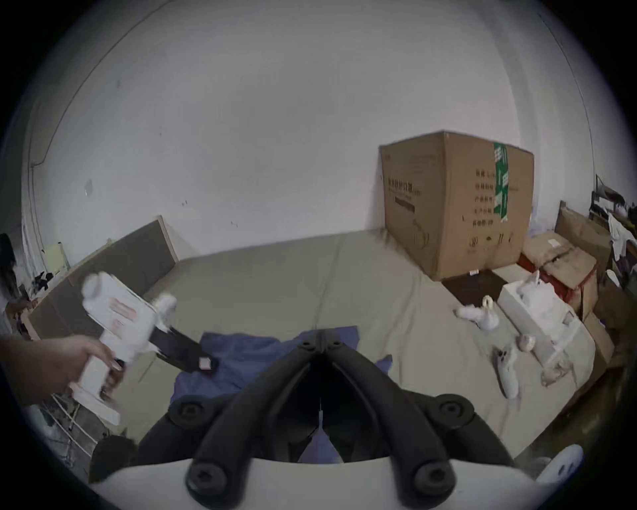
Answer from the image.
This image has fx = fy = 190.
[request] What's the distance from my viewpoint to the spot at pixel [274, 245] in inches? No need to be exact.
[reply] 44 in
[request] Which of the two, the spot at pixel [468, 155] or the spot at pixel [299, 219], is further from the camera?
[reply] the spot at pixel [299, 219]
[request] How far does the spot at pixel [241, 204] lie from the point of view of this shot in inches? No need to be exact.
[reply] 42 in
[request] How much farther away does the spot at pixel [327, 93] sit than the spot at pixel [409, 375] in inches? No need to be exact.
[reply] 18 in
[request] Looking at this photo, what's the depth of the spot at pixel [354, 129] in inches? No need to be exact.
[reply] 35 in
[request] In the actual world, the spot at pixel [354, 129] is how far from the spot at pixel [299, 219] in inches? No need to be exact.
[reply] 24 in
